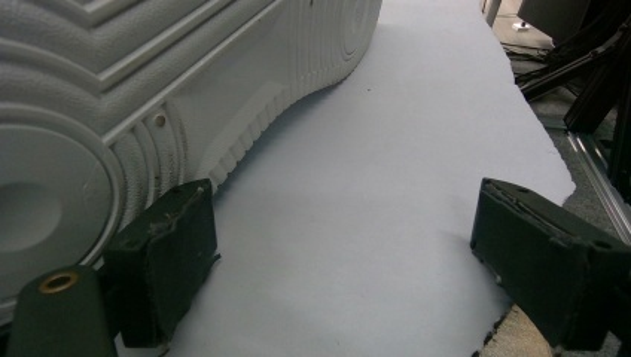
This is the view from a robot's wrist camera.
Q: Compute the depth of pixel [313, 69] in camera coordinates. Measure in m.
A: 0.139 m.
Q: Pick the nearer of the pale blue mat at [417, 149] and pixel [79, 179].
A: Pixel [79, 179].
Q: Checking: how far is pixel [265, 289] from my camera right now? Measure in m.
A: 0.093 m.
